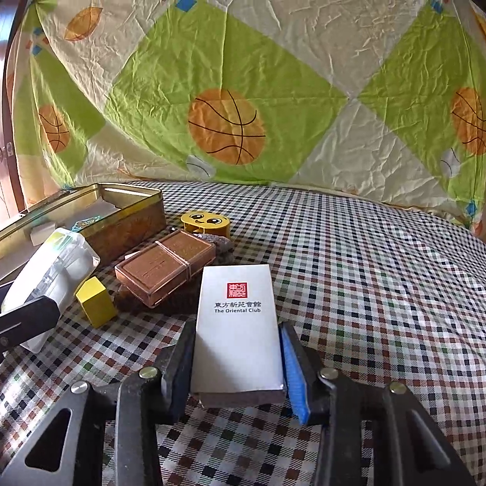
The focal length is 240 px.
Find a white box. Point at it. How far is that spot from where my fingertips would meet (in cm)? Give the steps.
Where the fingertips would meet: pixel (238, 331), depth ≈ 12.9 cm
White box: pixel (237, 370), depth ≈ 9.3 cm
Ahead = object depth - fingertip depth = 9.3 - 12.9 = -3.6 cm
Right of the fingertips ≈ -0.1 cm
Down from the fingertips ≈ 0.7 cm
Distance = sqrt(ahead^2 + right^2 + down^2) = sqrt((-3.6)^2 + (-0.1)^2 + 0.7^2) = 3.7 cm
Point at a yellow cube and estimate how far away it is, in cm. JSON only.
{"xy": [99, 309], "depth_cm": 16.5}
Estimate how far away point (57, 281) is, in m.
0.104
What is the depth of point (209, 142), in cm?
42.3
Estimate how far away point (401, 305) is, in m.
0.189
